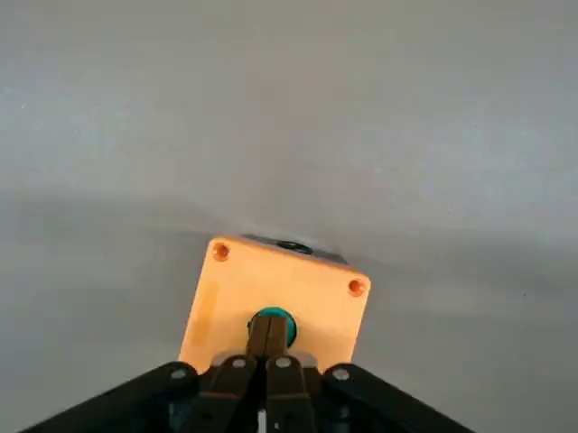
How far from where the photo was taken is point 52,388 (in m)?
0.240

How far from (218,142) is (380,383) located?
0.580 ft

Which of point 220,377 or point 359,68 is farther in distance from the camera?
point 359,68

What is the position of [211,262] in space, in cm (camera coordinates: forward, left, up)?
(16.2, 3.6, -1.9)

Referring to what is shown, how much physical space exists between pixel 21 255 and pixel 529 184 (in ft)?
1.123

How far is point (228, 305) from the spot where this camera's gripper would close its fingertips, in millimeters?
24

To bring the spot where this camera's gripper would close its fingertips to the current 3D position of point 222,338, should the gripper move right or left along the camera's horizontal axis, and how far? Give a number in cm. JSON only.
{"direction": "left", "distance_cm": 2.3}

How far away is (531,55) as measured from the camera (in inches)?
8.83

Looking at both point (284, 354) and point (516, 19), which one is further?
point (516, 19)

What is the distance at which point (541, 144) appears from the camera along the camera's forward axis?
0.752ft

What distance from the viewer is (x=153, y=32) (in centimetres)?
22.1

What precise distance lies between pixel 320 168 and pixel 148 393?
0.552ft

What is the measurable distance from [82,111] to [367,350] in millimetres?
246

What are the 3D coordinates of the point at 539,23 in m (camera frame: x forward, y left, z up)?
(0.223, -0.159, 0.127)

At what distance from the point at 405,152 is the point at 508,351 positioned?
15.6 centimetres

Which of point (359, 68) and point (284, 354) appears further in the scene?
point (359, 68)

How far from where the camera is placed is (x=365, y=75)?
22.4 centimetres

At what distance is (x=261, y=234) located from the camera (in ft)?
0.762

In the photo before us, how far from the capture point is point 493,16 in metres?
0.222

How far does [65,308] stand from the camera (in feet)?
0.770

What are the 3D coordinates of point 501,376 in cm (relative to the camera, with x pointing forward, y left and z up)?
(24.3, -14.8, -10.9)

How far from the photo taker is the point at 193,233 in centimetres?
23.2

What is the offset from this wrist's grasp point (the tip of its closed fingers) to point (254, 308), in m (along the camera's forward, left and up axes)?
(0.006, 0.009, 0.010)

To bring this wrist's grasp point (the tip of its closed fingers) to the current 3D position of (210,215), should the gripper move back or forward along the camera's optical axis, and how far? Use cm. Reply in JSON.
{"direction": "forward", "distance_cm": 7.5}

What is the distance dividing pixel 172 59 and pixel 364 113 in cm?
12.7
